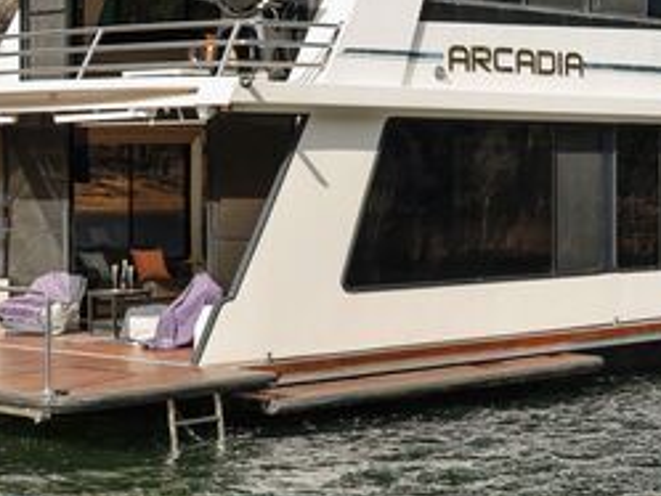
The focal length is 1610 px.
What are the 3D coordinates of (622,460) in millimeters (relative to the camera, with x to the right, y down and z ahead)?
(2478, 1802, 13614)

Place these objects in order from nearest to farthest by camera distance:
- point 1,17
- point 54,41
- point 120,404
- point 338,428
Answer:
point 120,404 → point 338,428 → point 54,41 → point 1,17

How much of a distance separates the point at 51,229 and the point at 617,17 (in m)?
6.40

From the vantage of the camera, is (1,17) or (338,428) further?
(1,17)

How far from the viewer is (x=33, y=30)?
17231 millimetres

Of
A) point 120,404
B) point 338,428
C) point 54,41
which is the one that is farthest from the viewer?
point 54,41

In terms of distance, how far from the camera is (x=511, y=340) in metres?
15.8

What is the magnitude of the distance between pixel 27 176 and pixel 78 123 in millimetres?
2059

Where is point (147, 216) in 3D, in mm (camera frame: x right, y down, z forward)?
(-2022, -355, 17915)

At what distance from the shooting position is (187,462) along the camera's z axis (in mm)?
12933

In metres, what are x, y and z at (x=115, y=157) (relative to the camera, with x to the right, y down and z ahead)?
(-2.32, -0.98, 17.48)

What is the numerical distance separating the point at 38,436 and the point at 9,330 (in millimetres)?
2513

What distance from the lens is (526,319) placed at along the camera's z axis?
52.6 ft

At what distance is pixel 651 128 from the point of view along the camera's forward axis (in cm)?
1751

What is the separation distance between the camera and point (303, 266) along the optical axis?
13.9 metres

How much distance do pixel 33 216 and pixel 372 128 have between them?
165 inches

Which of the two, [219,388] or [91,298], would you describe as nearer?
[219,388]

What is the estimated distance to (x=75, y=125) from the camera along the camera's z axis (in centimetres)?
1657

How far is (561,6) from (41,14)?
5467 millimetres

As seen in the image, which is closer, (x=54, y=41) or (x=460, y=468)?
(x=460, y=468)

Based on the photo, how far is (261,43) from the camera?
13.2 metres

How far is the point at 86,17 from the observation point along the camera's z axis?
1705 cm

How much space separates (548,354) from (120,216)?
488 cm
